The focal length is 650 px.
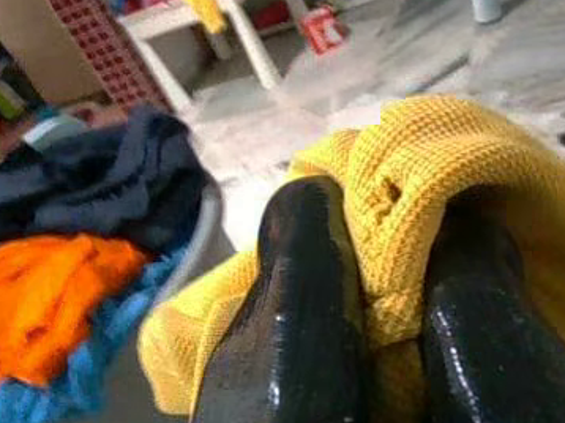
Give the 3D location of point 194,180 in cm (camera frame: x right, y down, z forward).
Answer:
(-8.9, -3.2, 66.5)

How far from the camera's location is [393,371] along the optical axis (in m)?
0.066

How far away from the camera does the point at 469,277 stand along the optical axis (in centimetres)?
6.5

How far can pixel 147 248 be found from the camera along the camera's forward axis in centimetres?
62.5

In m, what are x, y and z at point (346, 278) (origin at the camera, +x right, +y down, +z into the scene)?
(0.007, 0.007, 0.067)

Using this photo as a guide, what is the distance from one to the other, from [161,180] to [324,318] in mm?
589

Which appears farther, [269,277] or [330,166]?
[330,166]

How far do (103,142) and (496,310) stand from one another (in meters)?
0.692

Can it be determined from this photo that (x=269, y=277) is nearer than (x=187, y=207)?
Yes

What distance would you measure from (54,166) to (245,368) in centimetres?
66.9

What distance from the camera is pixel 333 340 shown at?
2.39 inches

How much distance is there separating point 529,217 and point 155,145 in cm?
60.9

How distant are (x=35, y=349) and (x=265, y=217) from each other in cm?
47.3

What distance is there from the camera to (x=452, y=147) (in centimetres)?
7.2

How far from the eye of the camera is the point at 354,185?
0.078 metres

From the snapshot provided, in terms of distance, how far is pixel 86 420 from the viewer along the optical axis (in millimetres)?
526

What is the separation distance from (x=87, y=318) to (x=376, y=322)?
499 millimetres

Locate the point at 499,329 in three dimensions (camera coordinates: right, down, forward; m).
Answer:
(0.020, 0.011, 0.060)

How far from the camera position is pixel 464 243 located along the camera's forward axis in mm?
70

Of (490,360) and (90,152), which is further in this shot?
(90,152)

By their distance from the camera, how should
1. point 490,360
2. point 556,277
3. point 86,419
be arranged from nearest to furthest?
point 490,360
point 556,277
point 86,419

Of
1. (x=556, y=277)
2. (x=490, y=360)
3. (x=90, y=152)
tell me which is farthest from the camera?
(x=90, y=152)

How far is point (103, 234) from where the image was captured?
626mm
